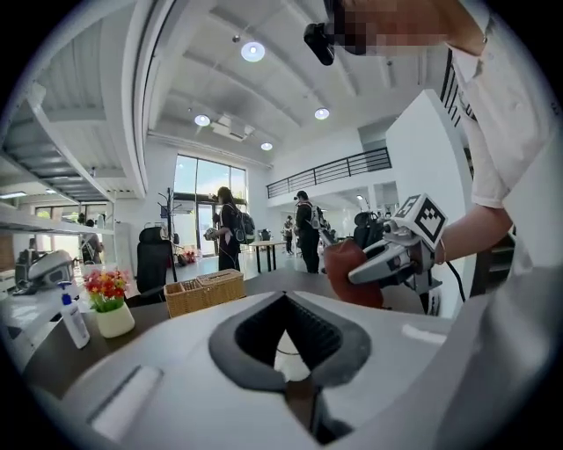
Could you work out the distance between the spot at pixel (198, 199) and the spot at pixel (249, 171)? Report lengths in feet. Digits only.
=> 9.8
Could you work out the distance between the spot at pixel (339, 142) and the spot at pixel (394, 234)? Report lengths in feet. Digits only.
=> 18.9
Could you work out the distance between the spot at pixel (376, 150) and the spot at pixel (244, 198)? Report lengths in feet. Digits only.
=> 20.1
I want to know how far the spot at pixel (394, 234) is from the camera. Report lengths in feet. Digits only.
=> 0.7
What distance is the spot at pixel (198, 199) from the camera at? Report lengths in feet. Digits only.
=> 17.1
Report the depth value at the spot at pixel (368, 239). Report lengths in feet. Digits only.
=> 4.7
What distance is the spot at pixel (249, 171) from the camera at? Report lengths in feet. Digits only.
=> 21.9
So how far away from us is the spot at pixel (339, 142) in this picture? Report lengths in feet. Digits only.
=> 14.8
